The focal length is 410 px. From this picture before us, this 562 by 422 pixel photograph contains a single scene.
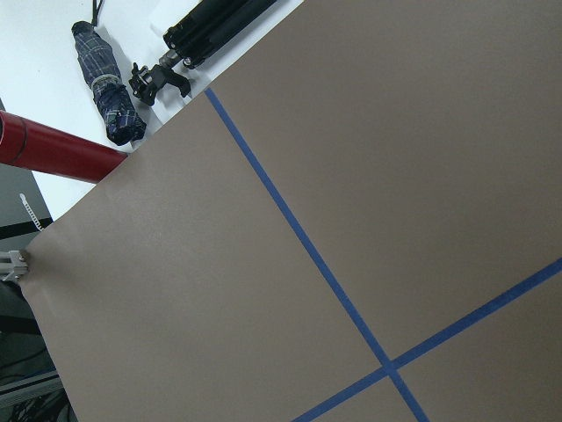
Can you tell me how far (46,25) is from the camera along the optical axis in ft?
2.63

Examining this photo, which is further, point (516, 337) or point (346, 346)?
point (346, 346)

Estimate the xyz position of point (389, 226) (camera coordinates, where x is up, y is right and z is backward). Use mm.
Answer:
(-14, 116, -439)

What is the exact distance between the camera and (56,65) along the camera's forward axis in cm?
78.1

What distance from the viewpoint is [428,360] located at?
0.41 metres

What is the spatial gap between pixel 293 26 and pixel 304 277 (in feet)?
1.00

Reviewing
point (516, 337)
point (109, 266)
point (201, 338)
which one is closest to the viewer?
point (516, 337)

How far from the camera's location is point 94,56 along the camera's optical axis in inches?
26.93

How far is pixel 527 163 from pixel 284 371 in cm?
33.6

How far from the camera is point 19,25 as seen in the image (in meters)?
0.83

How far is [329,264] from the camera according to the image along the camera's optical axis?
1.501 feet

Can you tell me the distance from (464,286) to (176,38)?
1.714ft

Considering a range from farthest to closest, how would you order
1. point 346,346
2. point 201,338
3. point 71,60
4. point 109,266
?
1. point 71,60
2. point 109,266
3. point 201,338
4. point 346,346

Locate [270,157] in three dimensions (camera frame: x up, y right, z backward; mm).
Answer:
(67, -14, -496)

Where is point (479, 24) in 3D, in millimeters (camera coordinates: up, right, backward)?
(199, 207, -427)

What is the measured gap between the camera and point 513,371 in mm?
386

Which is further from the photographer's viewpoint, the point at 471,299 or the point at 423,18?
the point at 423,18

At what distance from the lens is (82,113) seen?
0.74 m

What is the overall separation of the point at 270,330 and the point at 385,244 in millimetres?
165

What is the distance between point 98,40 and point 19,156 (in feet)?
0.99

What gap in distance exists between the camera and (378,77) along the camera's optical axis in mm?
459

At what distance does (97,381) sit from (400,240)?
17.41 inches

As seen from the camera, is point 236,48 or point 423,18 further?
point 236,48
